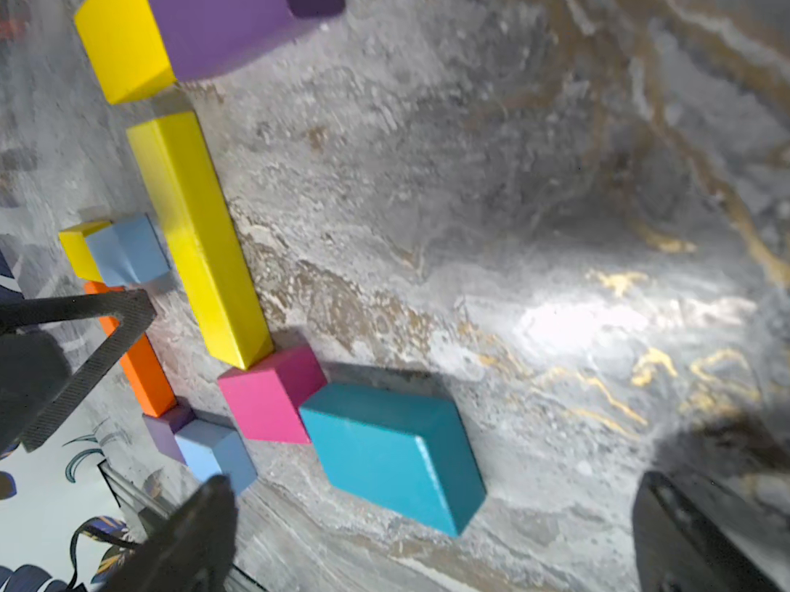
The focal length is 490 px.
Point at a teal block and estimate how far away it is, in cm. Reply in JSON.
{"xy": [390, 447], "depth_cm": 13.3}
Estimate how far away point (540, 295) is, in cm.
10.3
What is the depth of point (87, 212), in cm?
30.4
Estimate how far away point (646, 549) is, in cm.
9.3
